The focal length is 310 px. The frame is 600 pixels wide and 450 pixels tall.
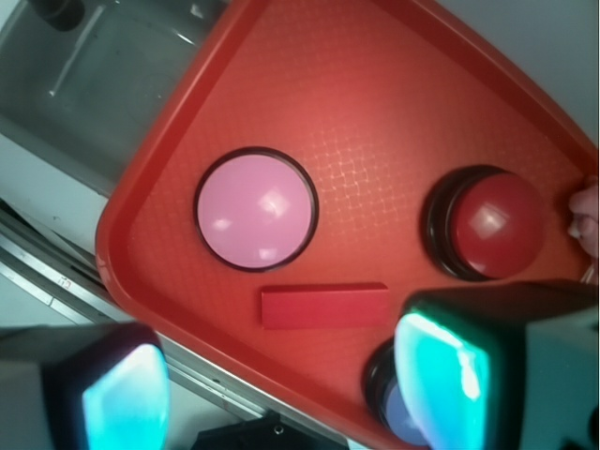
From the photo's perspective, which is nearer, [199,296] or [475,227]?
[475,227]

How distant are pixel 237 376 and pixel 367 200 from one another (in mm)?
161

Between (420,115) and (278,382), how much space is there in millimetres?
223

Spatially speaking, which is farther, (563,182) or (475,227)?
(563,182)

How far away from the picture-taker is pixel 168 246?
221mm

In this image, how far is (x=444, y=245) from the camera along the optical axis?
0.692ft

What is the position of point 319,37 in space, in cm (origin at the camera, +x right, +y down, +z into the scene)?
(2.4, -13.7, 21.4)

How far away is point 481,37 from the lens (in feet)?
0.691

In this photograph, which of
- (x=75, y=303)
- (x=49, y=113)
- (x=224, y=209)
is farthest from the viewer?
(x=49, y=113)

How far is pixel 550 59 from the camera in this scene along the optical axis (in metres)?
0.225

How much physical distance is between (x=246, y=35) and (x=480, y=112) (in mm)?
183

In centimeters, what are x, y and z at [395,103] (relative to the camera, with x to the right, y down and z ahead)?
(8.0, -9.2, 22.1)

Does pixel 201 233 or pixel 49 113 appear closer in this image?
pixel 201 233

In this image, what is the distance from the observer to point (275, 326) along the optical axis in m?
0.217

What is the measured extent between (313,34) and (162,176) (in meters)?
0.147

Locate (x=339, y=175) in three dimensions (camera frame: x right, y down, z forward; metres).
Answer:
(0.040, -0.039, 0.223)

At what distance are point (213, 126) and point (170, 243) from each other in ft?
0.291

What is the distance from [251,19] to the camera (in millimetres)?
206

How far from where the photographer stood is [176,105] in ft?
0.649

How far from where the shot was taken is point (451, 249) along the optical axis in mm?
206

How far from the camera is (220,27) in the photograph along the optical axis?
0.644 ft

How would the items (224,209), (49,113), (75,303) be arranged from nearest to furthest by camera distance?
(224,209)
(75,303)
(49,113)

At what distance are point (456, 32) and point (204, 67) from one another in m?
0.180
